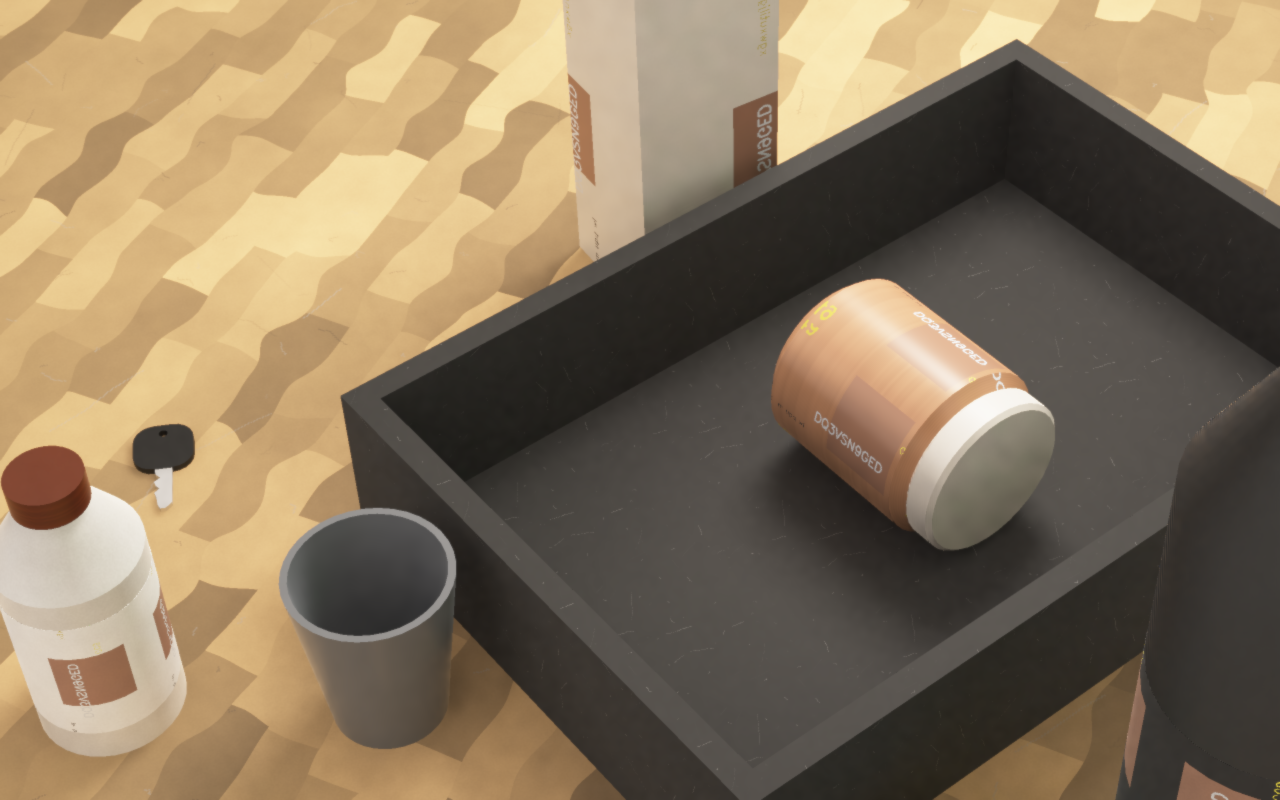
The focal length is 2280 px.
closer to camera (the bottle seen at (85,608) vs the key seen at (163,456)): The bottle
est. distance pixel (643,80) to the key seen at (163,456): 0.27 meters
front-most of pixel (1157,505), pixel (1003,18): Pixel (1157,505)
distance from camera to the jar seen at (912,414): 0.91 meters
line length pixel (1157,505) to the jar seen at (912,414): 0.10 meters
pixel (643,80) depth value: 0.97 meters
